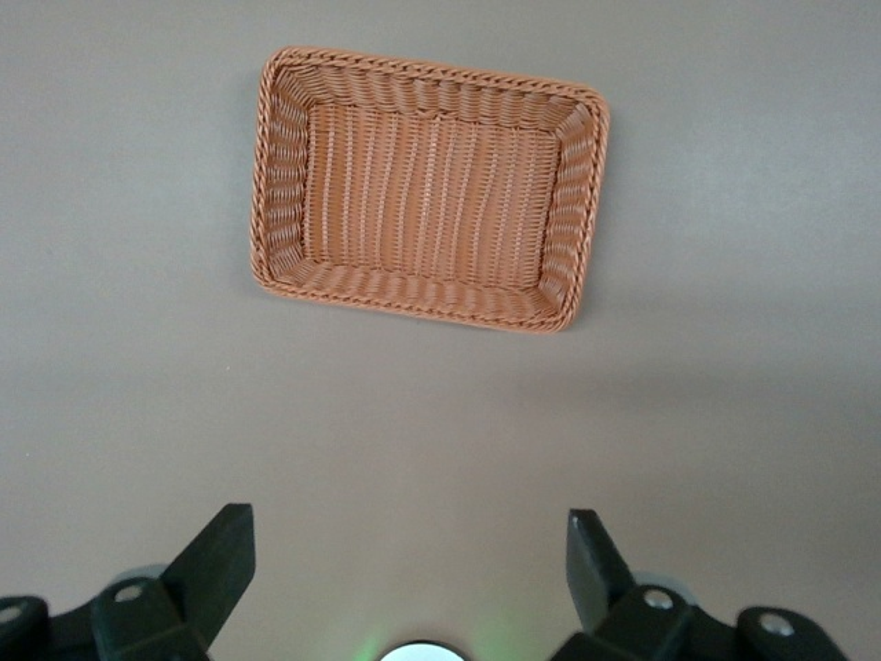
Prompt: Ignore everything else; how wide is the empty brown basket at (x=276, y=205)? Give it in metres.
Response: 0.245

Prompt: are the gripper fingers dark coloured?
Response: yes, they're black

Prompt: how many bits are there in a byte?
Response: eight bits

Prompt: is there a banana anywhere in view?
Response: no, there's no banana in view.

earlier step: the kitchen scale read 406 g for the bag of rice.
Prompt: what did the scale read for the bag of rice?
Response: 406 g

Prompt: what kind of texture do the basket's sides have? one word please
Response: woven

